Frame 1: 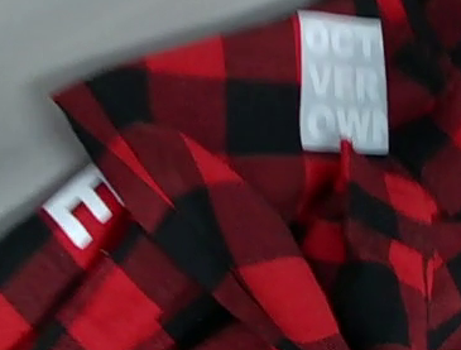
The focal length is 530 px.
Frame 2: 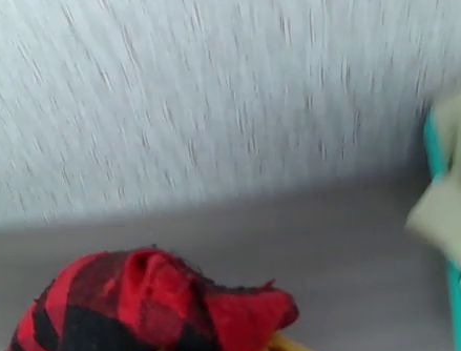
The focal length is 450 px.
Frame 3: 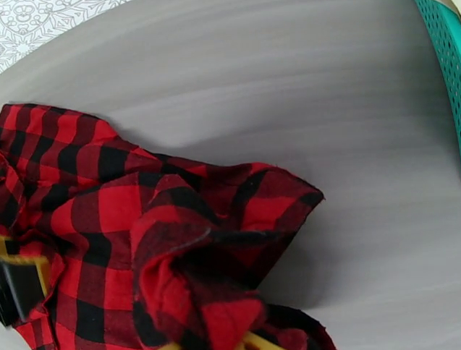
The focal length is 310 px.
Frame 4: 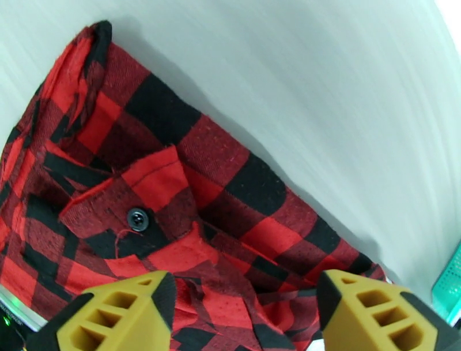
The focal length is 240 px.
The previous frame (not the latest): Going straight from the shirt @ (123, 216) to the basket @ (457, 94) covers 0.303 m.
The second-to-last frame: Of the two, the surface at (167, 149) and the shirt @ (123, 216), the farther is the surface at (167, 149).
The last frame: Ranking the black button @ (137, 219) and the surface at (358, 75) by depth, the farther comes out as the surface at (358, 75).
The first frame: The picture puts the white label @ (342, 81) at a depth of 0.272 m.
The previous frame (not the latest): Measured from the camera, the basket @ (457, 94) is 0.182 m away.
